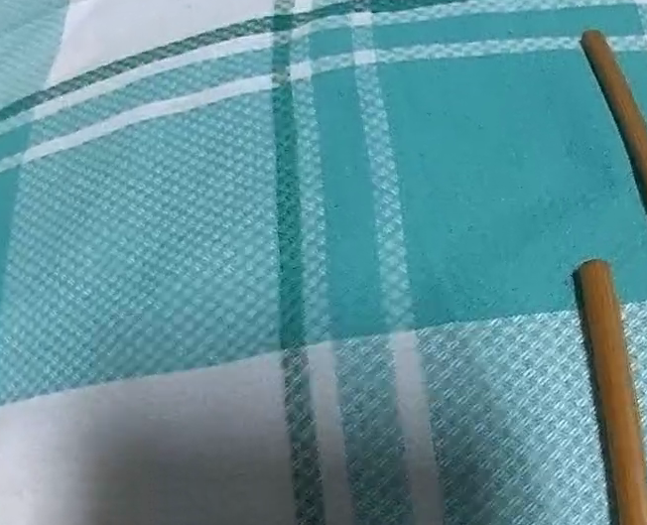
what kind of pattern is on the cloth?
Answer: teal and white plaid
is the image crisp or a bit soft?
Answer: a bit soft
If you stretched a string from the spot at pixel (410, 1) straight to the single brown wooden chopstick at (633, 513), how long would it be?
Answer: 13.9 cm
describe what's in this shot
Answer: Two brown wooden sticks lie at the right side of a teal, green and white checked cloth.
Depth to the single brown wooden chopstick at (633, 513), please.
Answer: 9.3 cm
